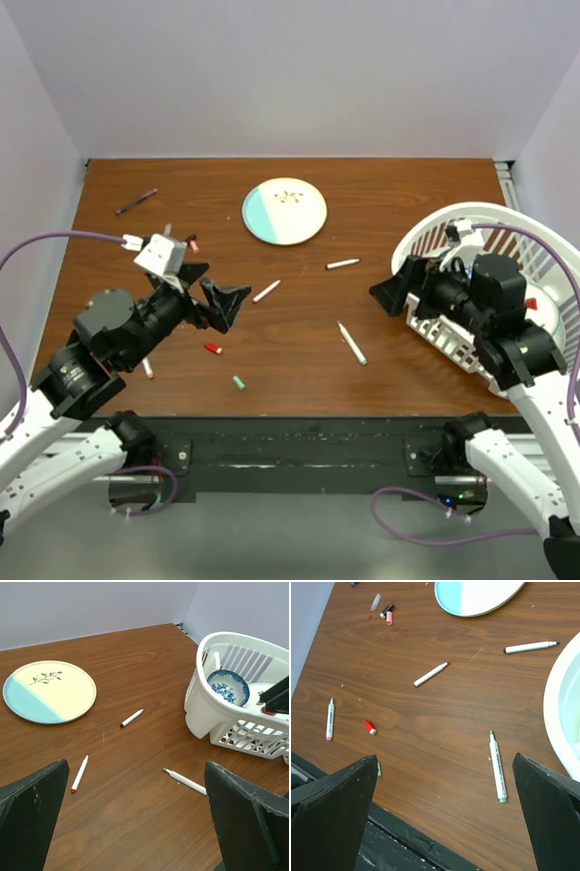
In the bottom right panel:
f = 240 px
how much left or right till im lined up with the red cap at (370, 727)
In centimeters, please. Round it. left: 16 centimeters
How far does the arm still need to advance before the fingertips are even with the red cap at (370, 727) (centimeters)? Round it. 25 centimeters
